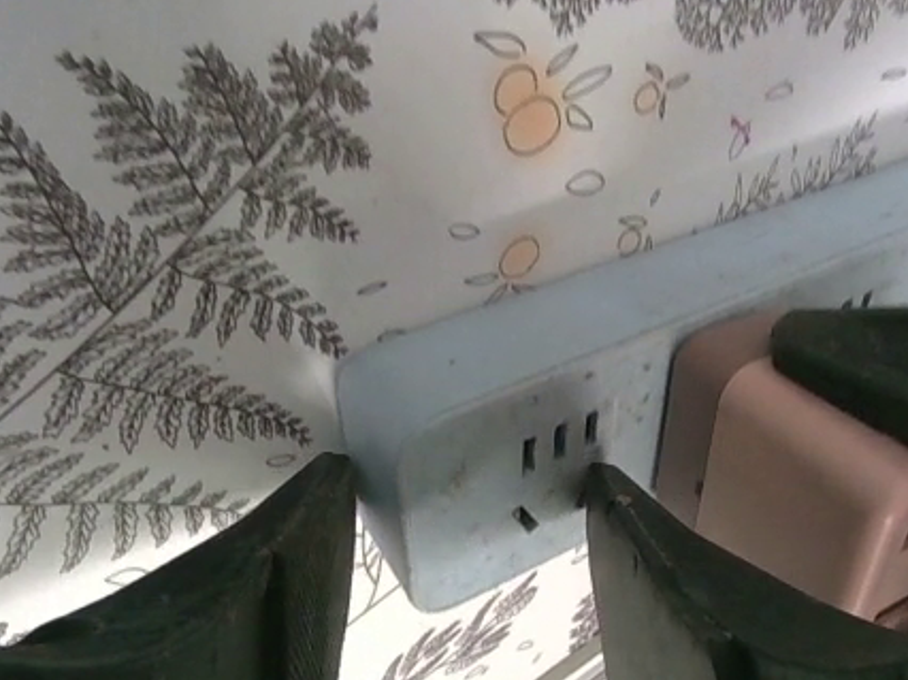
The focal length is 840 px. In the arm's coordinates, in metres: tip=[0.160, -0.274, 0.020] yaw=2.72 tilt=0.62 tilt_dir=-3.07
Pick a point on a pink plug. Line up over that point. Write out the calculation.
Pink plug: pixel (832, 497)
Spot straight below the gripper: (467, 475)
Offset right in the picture ≈ 0.030 m
Offset up in the picture ≈ 0.018 m, after correcting for the viewing angle (in raw pixels, the point is below the landing spot)
Picture right, in the arm's axes = (cos(yaw), sin(yaw)) = (cos(2.72), sin(2.72)) = (-0.912, 0.409)
Picture up, in the arm's axes = (-sin(yaw), cos(yaw)) = (-0.409, -0.912)
Move = offset right * picture right + offset up * picture up = 0.030 * (-0.912, 0.409) + 0.018 * (-0.409, -0.912) = (-0.035, -0.004) m
Target = tip + move = (0.160, -0.274) + (-0.035, -0.004) = (0.125, -0.278) m
Length of the move = sqrt((-0.035)^2 + (-0.004)^2) = 0.035 m
Lined up before the move (within 0.02 m)? 0.035 >= 0.02, so no
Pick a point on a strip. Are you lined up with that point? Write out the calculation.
Strip: pixel (469, 433)
Spot straight below the gripper: (467, 475)
Offset right in the picture ≈ -0.006 m
Offset up in the picture ≈ 0.019 m
Picture right, in the arm's axes = (cos(yaw), sin(yaw)) = (cos(2.72), sin(2.72)) = (-0.912, 0.409)
Picture up, in the arm's axes = (-sin(yaw), cos(yaw)) = (-0.409, -0.912)
Move = offset right * picture right + offset up * picture up = -0.006 * (-0.912, 0.409) + 0.019 * (-0.409, -0.912) = (-0.002, -0.020) m
Target = tip + move = (0.160, -0.274) + (-0.002, -0.020) = (0.158, -0.294) m
Length of the move = sqrt((-0.002)^2 + (-0.020)^2) = 0.02010 m
Lined up (within 0.02 m)? 0.02010 >= 0.02, so no
